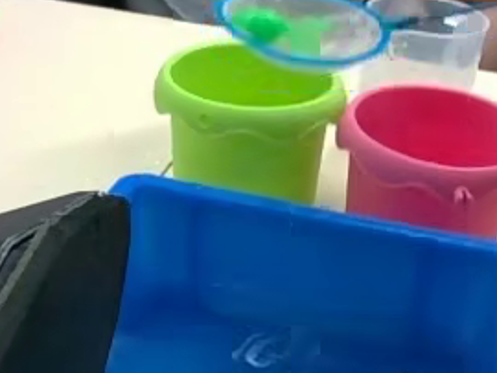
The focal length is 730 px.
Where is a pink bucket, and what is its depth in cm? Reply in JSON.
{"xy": [462, 173], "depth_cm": 38.4}
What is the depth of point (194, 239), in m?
0.365
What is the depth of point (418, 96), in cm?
48.3
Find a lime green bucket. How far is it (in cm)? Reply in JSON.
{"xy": [249, 118], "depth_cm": 42.0}
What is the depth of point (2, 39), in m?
0.752
